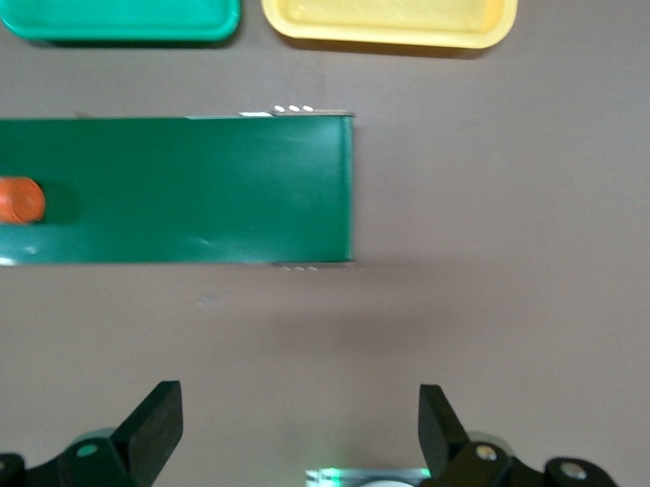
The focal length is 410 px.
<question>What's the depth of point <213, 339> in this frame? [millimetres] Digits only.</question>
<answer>527</answer>
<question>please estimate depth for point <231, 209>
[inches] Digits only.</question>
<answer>16.6</answer>
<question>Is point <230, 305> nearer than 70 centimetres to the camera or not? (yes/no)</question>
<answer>Yes.</answer>
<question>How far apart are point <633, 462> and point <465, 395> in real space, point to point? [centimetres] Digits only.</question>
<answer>26.7</answer>
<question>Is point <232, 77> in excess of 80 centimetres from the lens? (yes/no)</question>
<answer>No.</answer>
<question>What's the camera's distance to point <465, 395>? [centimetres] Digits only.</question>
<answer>53.9</answer>
